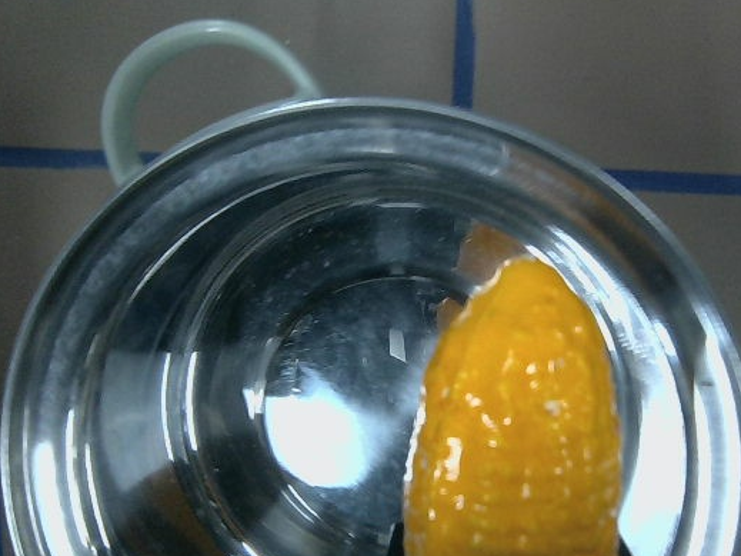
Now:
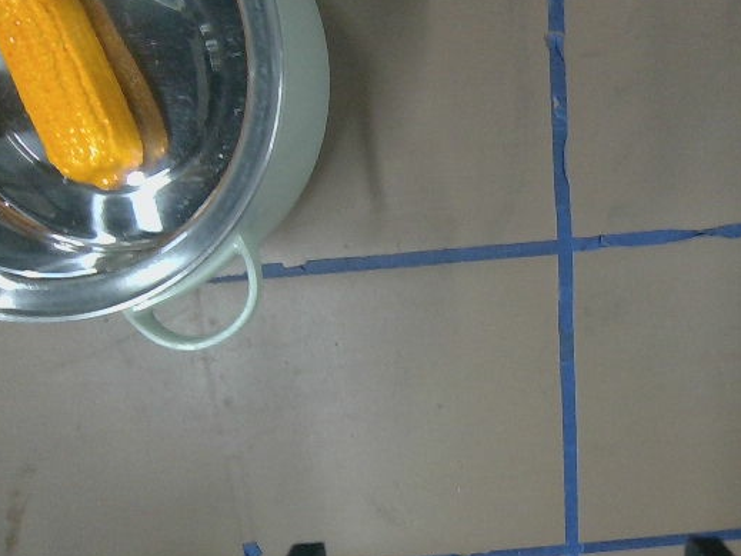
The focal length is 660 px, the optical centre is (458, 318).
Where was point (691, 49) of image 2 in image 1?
out of view
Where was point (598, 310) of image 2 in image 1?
out of view
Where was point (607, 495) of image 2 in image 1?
out of view
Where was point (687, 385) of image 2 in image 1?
out of view
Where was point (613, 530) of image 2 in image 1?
out of view
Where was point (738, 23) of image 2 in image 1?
out of view
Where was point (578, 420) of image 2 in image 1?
out of view
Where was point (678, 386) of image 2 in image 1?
out of view
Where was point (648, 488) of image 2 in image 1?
out of view
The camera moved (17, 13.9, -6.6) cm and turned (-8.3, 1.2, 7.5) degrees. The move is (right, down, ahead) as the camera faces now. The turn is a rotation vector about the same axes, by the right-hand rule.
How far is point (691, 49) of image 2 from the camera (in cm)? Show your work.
In image 1: out of view, so can't triangulate
Depth by eye ≈ 41.0 cm
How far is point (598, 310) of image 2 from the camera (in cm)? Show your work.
In image 1: out of view, so can't triangulate
Depth by eye ≈ 45.5 cm
